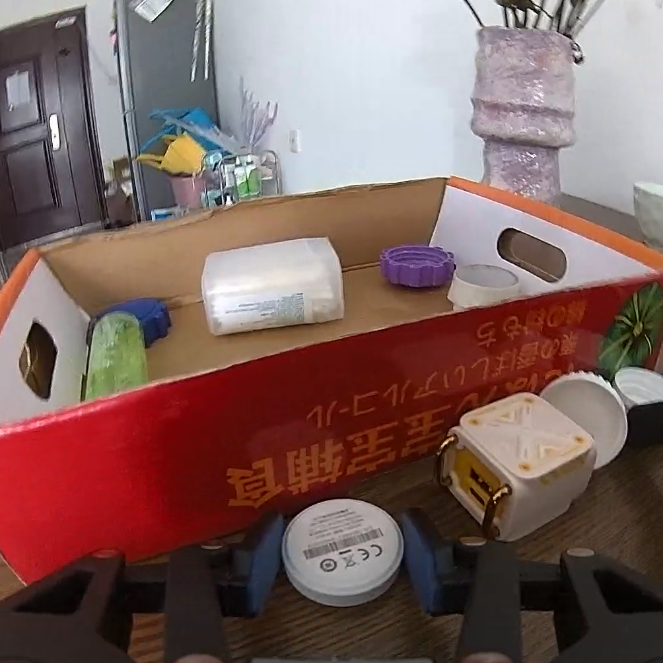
With the camera held level facing south, which way from centre lies the white cube seen at <527, 463>, east or west?
West.
To avoid crossing, the arm entering from the image's right edge should take which object, the purple lid or the green bottle seen at <114, 358>?
The purple lid.
Working rightmost-first in the camera view, which should be grasped before the other, the white packet seen at <273, 285> or the purple lid?
The purple lid.
From the camera's view, which side of the white cube seen at <527, 463> should you push, left or right, to slide it away from the white packet seen at <273, 285>?
Left.
Does a push to the right in the image carry the flat white disc away from or toward the green bottle seen at <114, 358>?
Away from.
